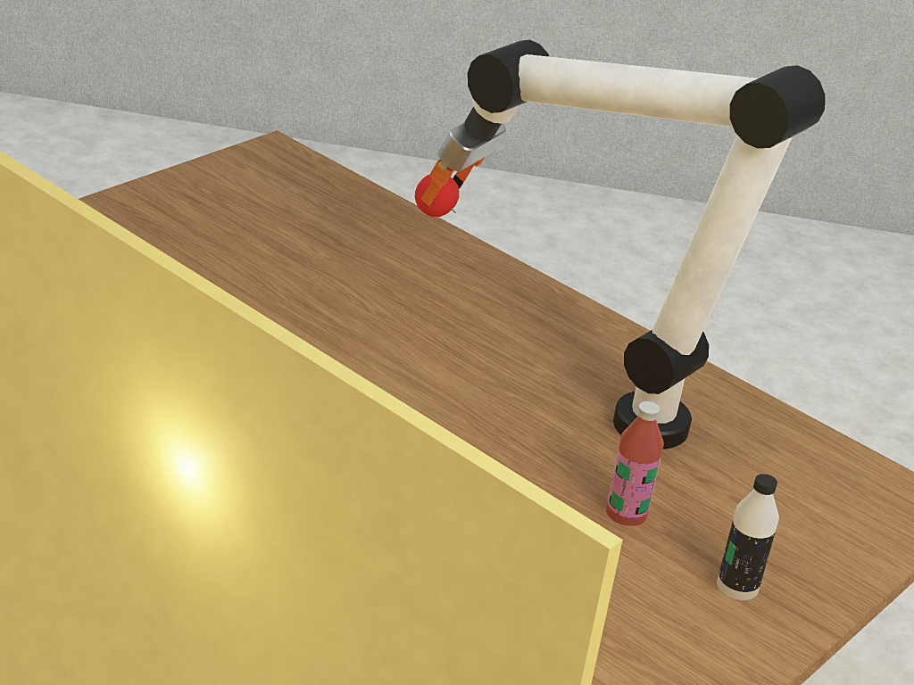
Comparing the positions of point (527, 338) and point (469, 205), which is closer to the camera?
point (527, 338)

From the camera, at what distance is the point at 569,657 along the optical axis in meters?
1.59

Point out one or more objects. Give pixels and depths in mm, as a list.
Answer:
- bottle [750,541]: 2244 mm

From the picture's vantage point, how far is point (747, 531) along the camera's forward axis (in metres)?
2.24

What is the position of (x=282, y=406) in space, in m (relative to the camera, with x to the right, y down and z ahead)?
(-0.188, 0.069, 1.761)

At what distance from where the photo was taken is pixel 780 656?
2.21 metres

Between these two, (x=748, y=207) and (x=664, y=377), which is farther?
(x=664, y=377)

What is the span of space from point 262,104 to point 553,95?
2.38 m

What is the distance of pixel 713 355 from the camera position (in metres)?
4.03

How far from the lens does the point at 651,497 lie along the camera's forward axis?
2.40 m

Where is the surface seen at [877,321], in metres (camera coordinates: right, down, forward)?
(1.094, -0.055, 4.259)

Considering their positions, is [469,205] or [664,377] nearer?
[664,377]

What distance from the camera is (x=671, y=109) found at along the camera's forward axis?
92.07 inches

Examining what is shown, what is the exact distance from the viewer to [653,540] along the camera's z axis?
2391 millimetres

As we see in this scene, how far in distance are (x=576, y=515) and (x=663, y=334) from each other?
100.2 centimetres

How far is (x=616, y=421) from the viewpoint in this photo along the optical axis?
2.61m

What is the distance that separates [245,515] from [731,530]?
2.415ft

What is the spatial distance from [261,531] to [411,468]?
0.30 metres
